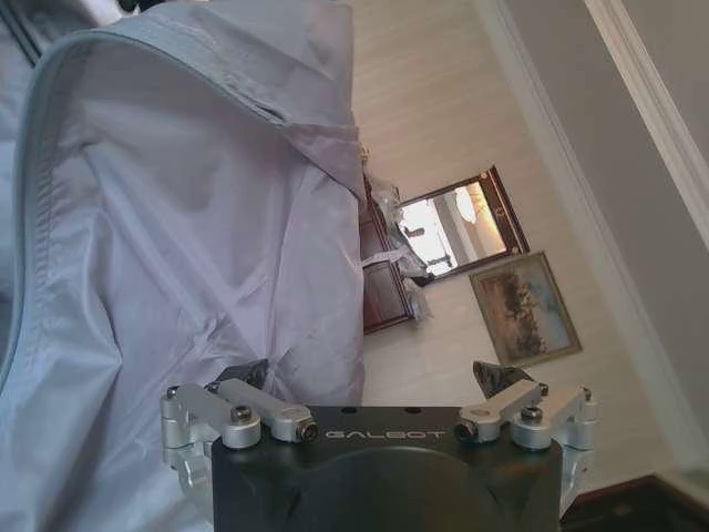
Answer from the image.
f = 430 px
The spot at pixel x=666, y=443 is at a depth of 313 cm.
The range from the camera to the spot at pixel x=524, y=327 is 337 cm.
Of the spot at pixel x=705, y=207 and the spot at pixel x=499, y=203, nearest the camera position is the spot at pixel x=705, y=207.
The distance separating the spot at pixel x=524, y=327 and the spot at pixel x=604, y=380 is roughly 69 cm.
